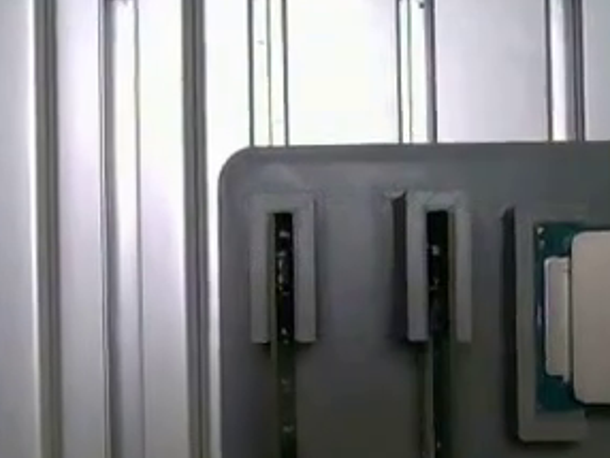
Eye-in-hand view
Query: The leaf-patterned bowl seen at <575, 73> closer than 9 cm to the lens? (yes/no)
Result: not in the image
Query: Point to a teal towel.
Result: no teal towel visible
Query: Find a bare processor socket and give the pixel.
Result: not in this picture
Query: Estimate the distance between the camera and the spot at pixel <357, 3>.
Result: 23.0 cm
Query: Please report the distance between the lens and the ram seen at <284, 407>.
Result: 19.6 cm
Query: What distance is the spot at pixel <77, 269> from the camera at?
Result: 22.3 cm
